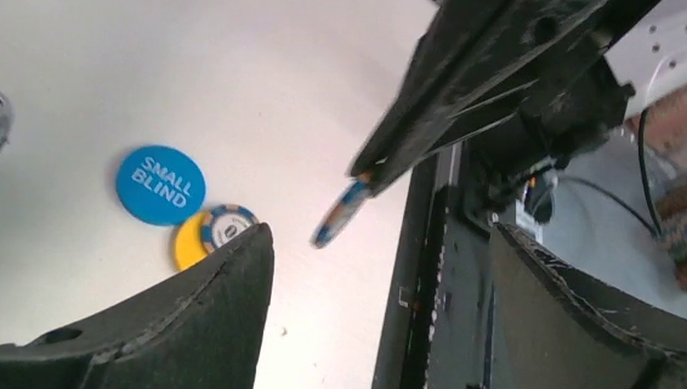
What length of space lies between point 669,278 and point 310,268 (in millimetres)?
555

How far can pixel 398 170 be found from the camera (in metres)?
0.185

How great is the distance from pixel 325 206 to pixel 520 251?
0.272 meters

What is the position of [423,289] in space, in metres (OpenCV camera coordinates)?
(0.063, 0.074, 0.406)

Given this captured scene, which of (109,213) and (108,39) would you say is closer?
(109,213)

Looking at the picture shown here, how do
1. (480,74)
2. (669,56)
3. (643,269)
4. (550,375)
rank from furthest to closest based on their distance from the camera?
(643,269) → (669,56) → (480,74) → (550,375)

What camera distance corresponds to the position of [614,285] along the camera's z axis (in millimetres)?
572

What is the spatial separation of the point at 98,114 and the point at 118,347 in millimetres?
275

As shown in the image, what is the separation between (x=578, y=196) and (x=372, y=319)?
368mm

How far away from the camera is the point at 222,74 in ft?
1.239

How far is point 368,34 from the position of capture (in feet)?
1.642

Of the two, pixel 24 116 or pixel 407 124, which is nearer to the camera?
pixel 407 124

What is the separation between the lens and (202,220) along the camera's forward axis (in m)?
0.317

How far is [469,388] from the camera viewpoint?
15.15 inches

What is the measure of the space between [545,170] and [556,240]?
0.086 m

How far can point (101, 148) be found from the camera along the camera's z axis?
30.5cm

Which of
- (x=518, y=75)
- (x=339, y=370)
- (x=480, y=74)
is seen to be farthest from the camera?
(x=339, y=370)

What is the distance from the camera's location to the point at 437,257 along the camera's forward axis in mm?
423

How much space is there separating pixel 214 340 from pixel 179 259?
0.212 metres

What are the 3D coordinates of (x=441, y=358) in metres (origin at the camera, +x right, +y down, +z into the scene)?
(0.072, 0.119, 0.382)

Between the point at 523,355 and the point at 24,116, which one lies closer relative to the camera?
the point at 523,355

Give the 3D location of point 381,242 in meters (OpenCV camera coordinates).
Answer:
(0.030, 0.036, 0.399)

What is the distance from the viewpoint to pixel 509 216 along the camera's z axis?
49.6 centimetres
